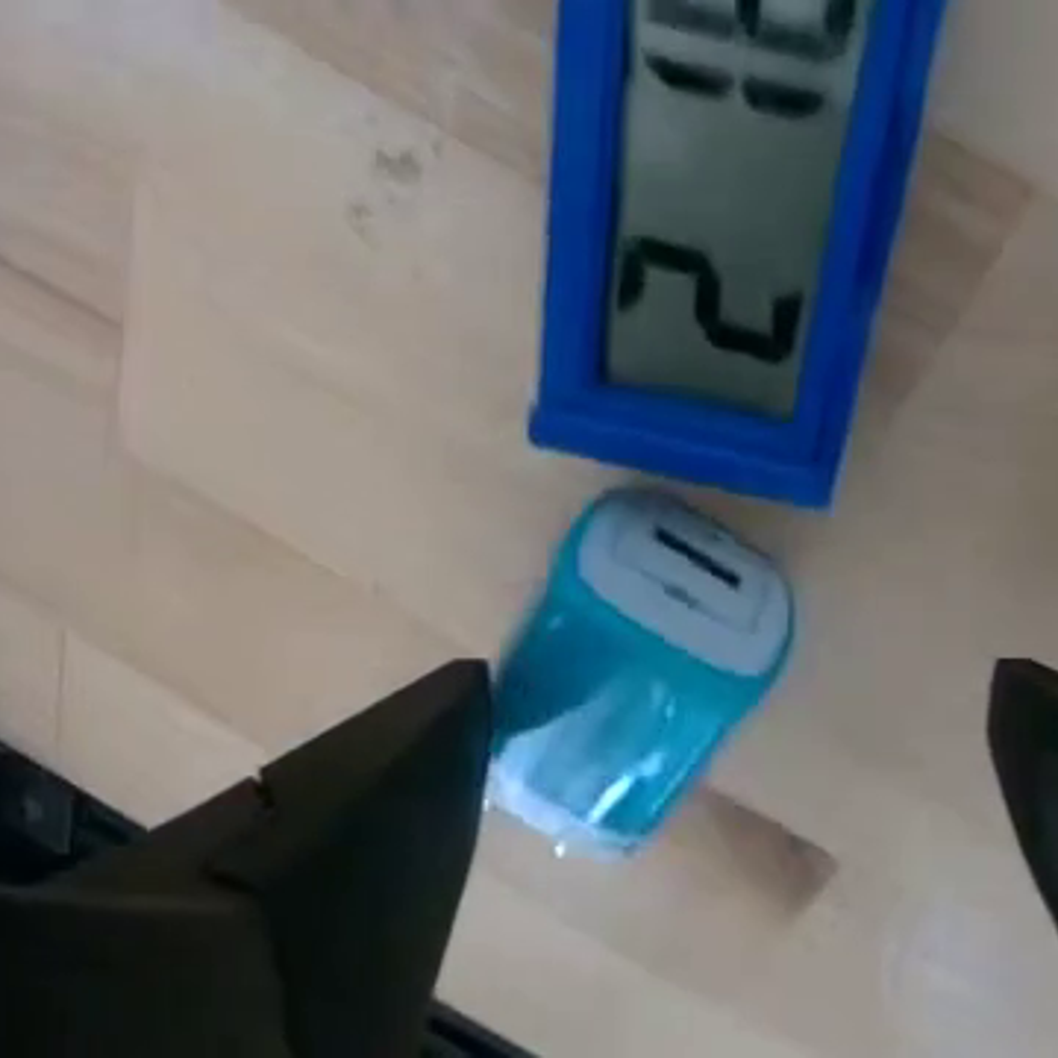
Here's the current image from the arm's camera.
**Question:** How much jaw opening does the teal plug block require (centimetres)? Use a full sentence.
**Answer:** The span of the teal plug block from edge to edge is 2.6 cm.

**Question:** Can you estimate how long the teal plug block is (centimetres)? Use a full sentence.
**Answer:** The object referred to as the teal plug block is roughly 4.3 cm long.

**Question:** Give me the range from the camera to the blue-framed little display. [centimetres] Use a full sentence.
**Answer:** The distance from the camera to the blue-framed little display is 9.5 cm.

